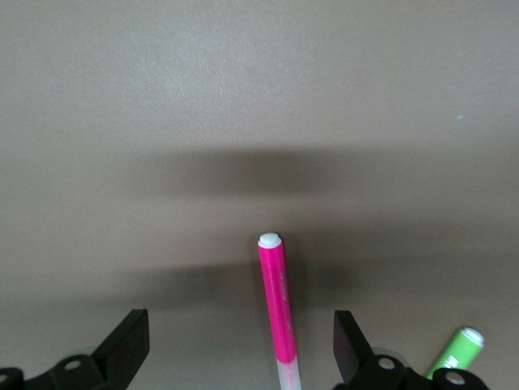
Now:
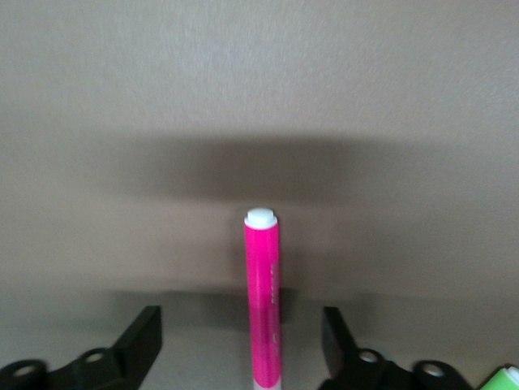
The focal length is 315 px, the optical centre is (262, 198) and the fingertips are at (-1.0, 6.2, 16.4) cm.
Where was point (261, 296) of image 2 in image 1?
[276, 296]
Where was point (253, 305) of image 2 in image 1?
[271, 306]
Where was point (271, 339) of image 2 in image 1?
[286, 327]
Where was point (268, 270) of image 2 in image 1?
[279, 276]
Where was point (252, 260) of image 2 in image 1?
[266, 270]
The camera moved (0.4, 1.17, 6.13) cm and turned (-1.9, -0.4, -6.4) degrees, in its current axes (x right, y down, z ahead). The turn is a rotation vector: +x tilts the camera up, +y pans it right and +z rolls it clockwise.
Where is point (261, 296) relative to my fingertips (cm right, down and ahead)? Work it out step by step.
In image 1: (276, 296)
Lens distortion: small, but the parallax is too slight for a reliable depth
Estimated depth: about 15.3 cm
Right of the camera = (x - centre x) * depth / focal length = (261 - 262) * 15.3 / 315 = 0.0 cm
Down from the camera = (y - centre y) * depth / focal length = (296 - 198) * 15.3 / 315 = 4.8 cm
Offset = (right, down, depth) - fingertips = (0.0, 4.8, 15.3) - (-1.0, 6.2, 16.4) = (1.0, -1.4, -1.1) cm
Between the fingers? maybe
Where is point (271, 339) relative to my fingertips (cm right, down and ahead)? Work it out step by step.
In image 1: (286, 327)
Lens distortion: small
Without the rotation = (286, 327) rotated by (1.9, 0.4, 6.4) degrees = (274, 317)
Disparity in y = 317 - 339 = -22 px
Pixels from centre = 317 - 198 = 119 px
Depth = (focal length * move down - pixels from centre * move ahead) / disparity = (315 * 1.17 - 119 * 6.13) / (-22) = (368.55 - 729.47) / (-22) = -360.92 / (-22) = 16.4 cm
Right of the camera = (x - centre x) * depth / focal length = (271 - 262) * 16.4 / 315 = 0.5 cm
Down from the camera = (y - centre y) * depth / focal length = (339 - 198) * 16.4 / 315 = 7.3 cm
Offset = (right, down, depth) - fingertips = (0.5, 7.3, 16.4) - (-1.0, 6.2, 16.4) = (1.5, 1.1, 0.0) cm
Between the fingers? maybe
